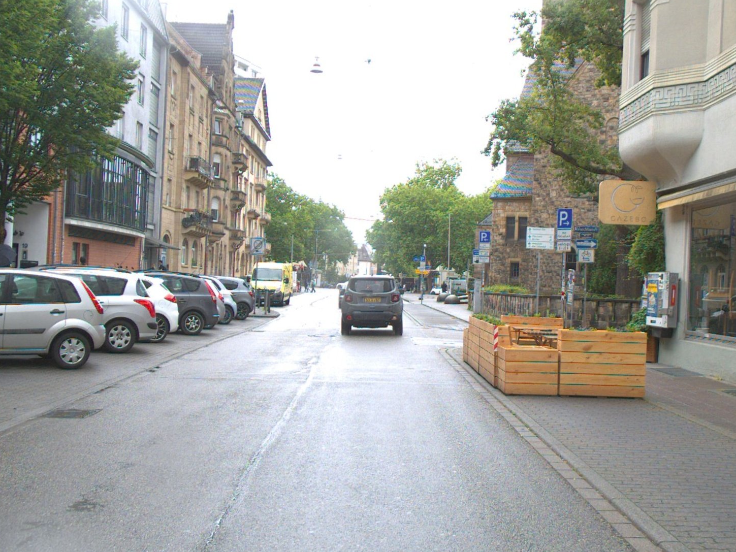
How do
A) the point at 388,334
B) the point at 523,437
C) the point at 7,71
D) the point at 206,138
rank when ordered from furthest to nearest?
the point at 206,138 → the point at 388,334 → the point at 7,71 → the point at 523,437

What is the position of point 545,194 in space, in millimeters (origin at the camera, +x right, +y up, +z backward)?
(10707, 4704, -49396)

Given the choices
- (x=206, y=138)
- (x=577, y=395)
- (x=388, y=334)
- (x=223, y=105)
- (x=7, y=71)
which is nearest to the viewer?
(x=577, y=395)

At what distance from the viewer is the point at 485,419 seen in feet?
30.9

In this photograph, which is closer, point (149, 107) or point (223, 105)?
point (149, 107)

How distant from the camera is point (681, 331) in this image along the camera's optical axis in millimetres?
15611

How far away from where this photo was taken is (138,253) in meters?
49.6

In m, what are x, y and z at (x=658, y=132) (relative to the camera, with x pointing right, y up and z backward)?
(5.54, 2.62, -15.60)

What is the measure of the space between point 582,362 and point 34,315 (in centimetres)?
828

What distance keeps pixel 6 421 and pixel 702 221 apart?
13.6m

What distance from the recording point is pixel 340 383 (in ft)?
42.2

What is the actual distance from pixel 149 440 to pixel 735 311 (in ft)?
35.7

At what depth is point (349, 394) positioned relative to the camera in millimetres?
11333

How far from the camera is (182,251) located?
59151mm

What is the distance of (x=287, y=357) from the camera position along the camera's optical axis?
16.3 m

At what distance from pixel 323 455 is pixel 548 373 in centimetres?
506

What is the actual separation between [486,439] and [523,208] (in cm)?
4539

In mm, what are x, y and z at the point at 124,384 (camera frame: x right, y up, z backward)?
(-3587, -1526, -12120)

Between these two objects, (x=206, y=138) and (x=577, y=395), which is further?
(x=206, y=138)

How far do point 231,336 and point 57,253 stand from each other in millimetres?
17534

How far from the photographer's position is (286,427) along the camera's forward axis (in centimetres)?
886

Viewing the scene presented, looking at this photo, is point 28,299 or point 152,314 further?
point 152,314

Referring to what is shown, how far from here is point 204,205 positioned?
68864 millimetres
